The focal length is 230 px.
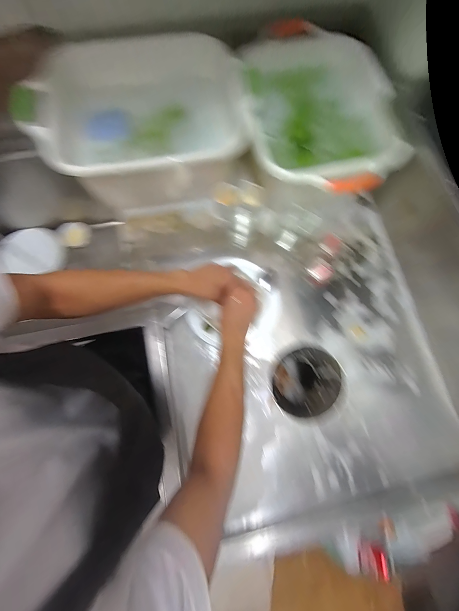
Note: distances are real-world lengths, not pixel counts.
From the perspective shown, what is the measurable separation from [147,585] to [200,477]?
4.74 inches

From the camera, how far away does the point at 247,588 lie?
1094 mm

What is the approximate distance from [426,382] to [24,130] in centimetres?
104.5

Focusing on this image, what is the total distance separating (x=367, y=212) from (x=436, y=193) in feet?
0.471

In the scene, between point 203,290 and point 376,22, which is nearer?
point 203,290

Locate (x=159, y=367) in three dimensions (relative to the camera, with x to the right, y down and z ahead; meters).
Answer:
(-0.162, 0.145, 0.544)

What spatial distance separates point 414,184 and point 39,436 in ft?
2.595

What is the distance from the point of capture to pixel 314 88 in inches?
24.60

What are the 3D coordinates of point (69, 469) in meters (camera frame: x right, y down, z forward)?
(-0.138, 0.141, 0.201)

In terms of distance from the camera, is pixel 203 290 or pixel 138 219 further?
pixel 138 219

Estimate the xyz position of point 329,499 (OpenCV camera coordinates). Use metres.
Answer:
(0.208, 0.404, 0.487)

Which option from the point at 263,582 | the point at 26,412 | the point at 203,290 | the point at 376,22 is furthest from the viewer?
the point at 263,582

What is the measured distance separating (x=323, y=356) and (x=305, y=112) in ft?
2.079

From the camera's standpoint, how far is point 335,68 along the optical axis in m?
0.612

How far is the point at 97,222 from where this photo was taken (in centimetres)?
101.2

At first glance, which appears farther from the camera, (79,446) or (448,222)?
(448,222)

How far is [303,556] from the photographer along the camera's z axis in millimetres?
1389

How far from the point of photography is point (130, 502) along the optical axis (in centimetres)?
24.2

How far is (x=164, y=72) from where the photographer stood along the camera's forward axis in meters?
0.608

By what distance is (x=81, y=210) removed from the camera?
0.946 meters

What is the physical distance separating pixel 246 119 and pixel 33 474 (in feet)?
2.135

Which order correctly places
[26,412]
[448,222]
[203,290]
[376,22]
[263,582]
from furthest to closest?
[263,582]
[376,22]
[448,222]
[203,290]
[26,412]

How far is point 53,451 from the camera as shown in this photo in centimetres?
19.8
